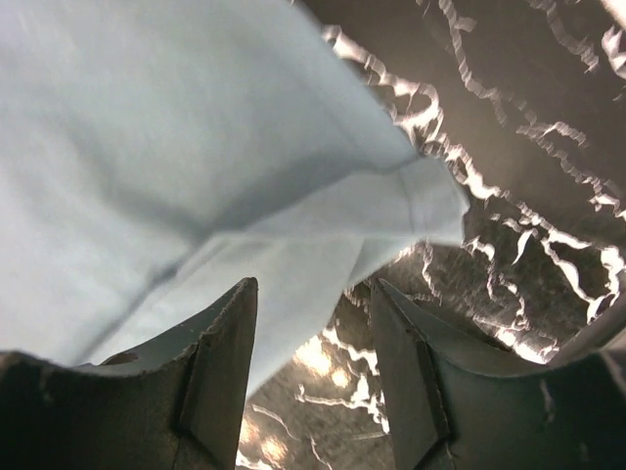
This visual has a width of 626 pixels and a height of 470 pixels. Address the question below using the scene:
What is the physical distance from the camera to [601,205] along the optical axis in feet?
0.802

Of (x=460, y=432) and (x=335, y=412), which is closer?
(x=460, y=432)

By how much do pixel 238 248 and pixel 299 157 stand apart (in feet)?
0.221

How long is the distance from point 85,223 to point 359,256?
0.170 meters

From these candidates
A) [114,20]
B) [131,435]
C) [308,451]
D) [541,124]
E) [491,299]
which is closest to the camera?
[131,435]

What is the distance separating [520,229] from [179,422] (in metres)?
0.242

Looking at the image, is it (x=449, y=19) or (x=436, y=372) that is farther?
(x=449, y=19)

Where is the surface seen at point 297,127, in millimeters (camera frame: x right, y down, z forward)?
(-11, -65, 225)

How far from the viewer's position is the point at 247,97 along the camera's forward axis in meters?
0.220

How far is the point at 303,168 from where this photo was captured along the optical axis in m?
0.232

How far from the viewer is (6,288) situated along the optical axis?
243 millimetres

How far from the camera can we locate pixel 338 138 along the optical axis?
22.8cm

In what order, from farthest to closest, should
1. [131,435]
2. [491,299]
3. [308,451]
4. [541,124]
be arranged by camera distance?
1. [308,451]
2. [491,299]
3. [541,124]
4. [131,435]

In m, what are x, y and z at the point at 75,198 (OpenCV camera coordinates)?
(-0.147, -0.025, 0.231)

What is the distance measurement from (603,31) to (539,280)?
0.501 feet

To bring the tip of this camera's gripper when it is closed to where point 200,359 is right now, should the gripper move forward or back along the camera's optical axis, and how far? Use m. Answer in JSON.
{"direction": "back", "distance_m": 0.070}

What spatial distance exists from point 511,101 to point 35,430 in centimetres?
25.7

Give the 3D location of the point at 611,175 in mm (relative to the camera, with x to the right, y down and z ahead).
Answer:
(187, -40, 240)

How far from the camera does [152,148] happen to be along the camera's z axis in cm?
22.6

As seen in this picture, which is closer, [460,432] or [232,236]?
[460,432]

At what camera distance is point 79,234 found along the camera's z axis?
0.776 feet

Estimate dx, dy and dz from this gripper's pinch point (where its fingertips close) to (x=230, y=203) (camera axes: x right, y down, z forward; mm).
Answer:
(-51, -41, 86)

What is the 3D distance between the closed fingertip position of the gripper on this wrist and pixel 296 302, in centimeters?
9.5

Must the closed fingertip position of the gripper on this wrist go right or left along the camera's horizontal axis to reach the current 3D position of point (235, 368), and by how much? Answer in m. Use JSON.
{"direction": "left", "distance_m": 0.022}

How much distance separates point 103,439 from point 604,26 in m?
0.295

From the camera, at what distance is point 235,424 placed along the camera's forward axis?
112mm

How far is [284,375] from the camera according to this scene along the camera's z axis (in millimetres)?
269
